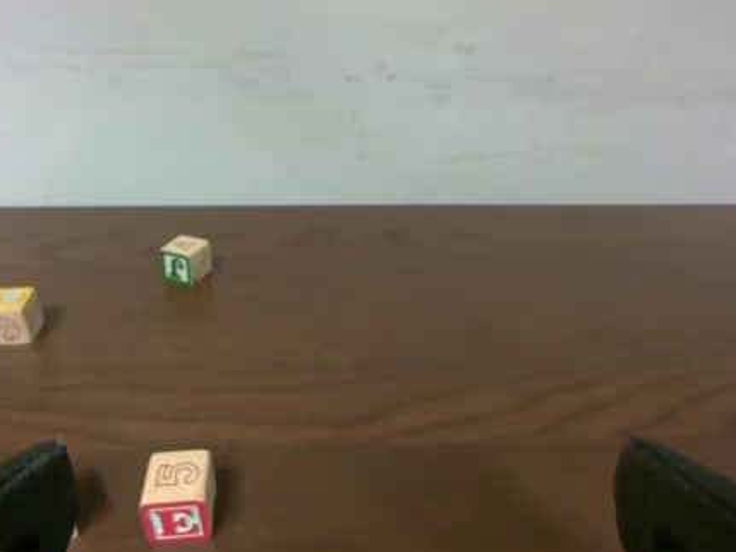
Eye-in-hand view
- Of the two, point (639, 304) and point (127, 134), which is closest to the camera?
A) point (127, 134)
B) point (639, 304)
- B
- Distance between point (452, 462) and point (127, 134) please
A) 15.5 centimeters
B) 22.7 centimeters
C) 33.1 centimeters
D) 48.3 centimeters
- D
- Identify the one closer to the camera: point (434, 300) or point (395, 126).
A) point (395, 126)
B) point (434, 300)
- B
